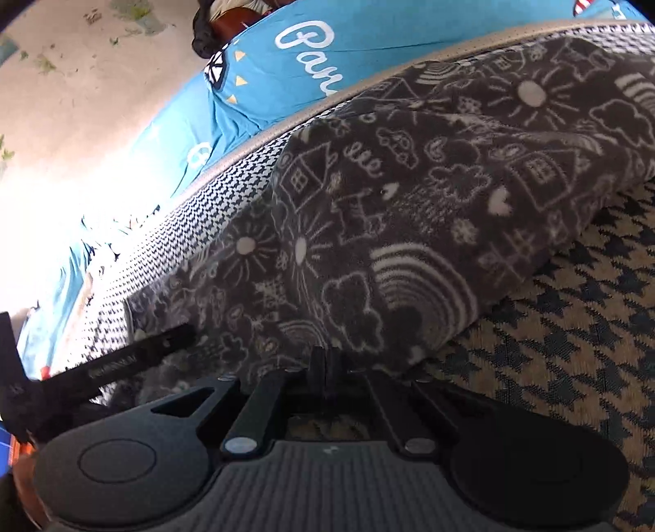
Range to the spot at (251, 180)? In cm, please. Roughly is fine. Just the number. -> 38
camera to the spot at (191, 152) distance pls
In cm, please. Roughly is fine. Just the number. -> 50
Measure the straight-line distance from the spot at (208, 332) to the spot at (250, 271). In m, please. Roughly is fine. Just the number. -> 0.06
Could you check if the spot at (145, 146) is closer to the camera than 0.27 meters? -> no
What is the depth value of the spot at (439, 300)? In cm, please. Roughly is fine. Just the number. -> 13
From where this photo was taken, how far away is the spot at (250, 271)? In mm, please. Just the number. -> 229
